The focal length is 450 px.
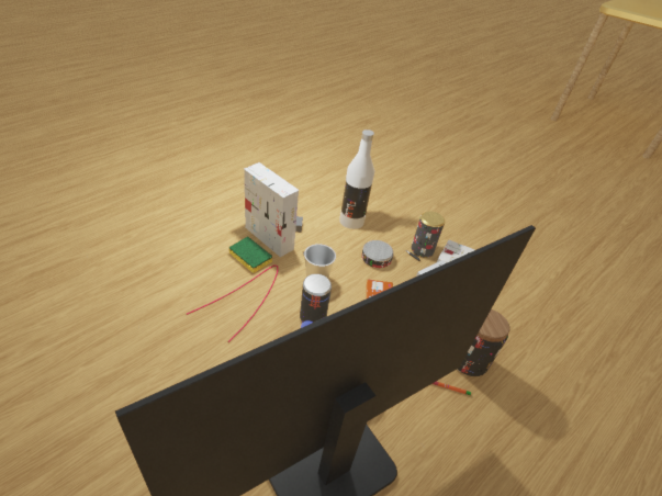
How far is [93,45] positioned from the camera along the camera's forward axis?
2241 mm

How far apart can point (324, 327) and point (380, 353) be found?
16.9 cm

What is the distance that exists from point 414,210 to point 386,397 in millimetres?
808

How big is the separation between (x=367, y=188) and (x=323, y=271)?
0.29 meters

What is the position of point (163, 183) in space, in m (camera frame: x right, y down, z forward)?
(-0.550, -0.211, 1.434)

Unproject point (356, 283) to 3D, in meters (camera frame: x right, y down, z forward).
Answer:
(0.066, 0.094, 1.204)

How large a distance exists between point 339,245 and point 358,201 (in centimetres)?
13.7

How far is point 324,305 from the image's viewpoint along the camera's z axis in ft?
3.39

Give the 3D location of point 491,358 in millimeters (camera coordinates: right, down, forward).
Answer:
(337, 233, 986)

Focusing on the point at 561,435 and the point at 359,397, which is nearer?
the point at 359,397

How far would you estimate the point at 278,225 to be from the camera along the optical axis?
1.18 meters

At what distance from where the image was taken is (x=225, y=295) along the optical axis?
3.658 feet

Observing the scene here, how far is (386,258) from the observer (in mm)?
1238

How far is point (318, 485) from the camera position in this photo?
31.96 inches

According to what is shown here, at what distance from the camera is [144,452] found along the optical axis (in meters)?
0.45

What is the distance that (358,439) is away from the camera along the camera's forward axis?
0.74 meters

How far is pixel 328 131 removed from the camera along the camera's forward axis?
1803 mm

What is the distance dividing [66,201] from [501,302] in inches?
50.69

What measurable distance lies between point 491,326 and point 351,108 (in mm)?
1298
